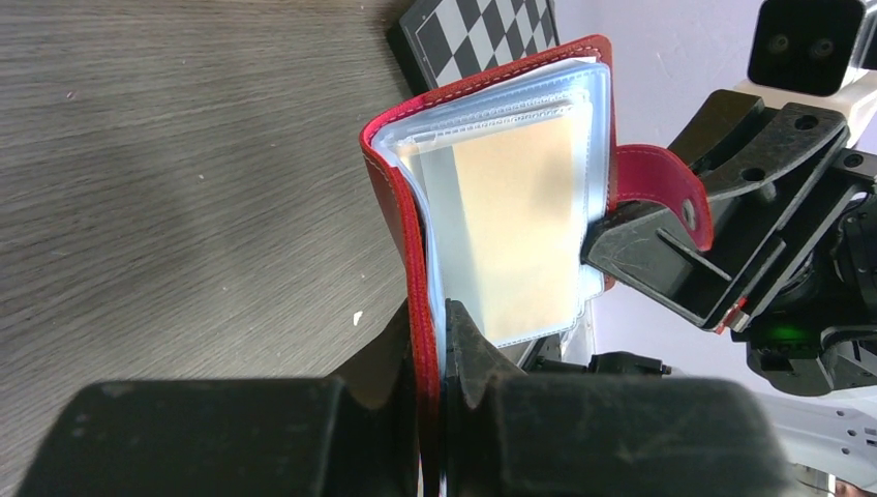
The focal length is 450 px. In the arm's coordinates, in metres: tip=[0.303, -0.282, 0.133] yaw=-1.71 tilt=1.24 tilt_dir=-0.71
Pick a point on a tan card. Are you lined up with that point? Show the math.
Tan card: pixel (517, 228)
Going straight down, the gripper lands at: (221, 294)
Offset right in the picture: about 0.011 m
Offset up in the picture: about 0.025 m
Picture right, in the arm's axes = (cos(yaw), sin(yaw)) = (cos(-1.71), sin(-1.71)) = (-0.139, -0.990)
Picture up, in the arm's axes = (-sin(yaw), cos(yaw)) = (0.990, -0.139)
Move = offset right * picture right + offset up * picture up = 0.011 * (-0.139, -0.990) + 0.025 * (0.990, -0.139) = (0.023, -0.014) m
Target = tip + move = (0.303, -0.282) + (0.023, -0.014) = (0.326, -0.296) m
Distance to move = sqrt(0.023^2 + (-0.014)^2) = 0.027 m
Lined up (within 0.02 m)? 0.027 >= 0.02, so no
